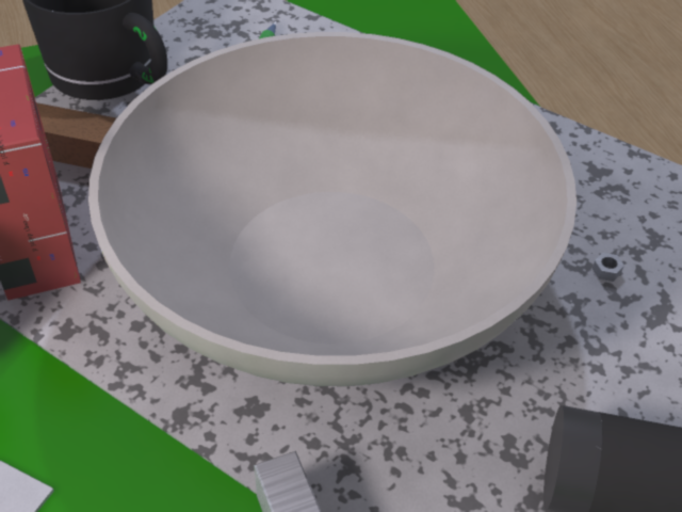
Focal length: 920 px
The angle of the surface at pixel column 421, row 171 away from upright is 54 degrees.
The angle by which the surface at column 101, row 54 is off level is 86 degrees.
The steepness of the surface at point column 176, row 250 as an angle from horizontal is 36 degrees.
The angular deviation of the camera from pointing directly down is 43 degrees.
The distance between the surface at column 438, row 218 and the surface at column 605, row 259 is 9 cm.
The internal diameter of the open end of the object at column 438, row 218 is 21 cm.
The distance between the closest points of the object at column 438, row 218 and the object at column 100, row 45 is 5 cm.
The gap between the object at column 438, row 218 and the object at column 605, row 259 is 5 cm.
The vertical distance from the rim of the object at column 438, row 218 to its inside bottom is 6 cm.
